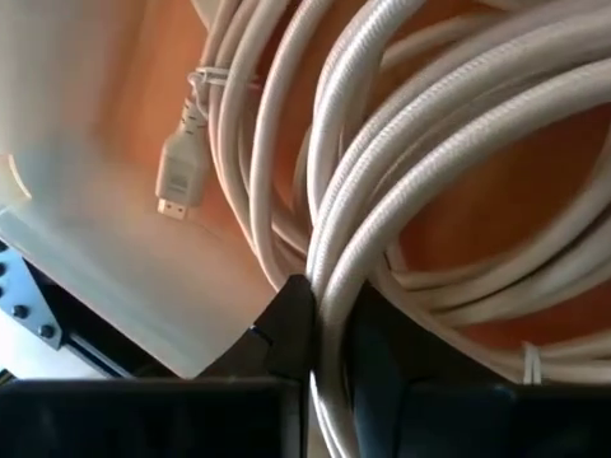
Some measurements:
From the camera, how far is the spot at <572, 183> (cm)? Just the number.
12.2
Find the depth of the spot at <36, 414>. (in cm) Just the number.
3.3
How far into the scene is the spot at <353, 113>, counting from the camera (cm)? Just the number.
10.7
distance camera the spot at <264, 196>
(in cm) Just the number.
12.4
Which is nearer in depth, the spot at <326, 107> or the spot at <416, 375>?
spot at <416, 375>
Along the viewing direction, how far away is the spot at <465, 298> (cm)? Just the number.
11.9
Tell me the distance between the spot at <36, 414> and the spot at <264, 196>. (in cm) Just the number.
9.5
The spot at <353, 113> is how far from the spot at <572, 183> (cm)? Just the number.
6.9
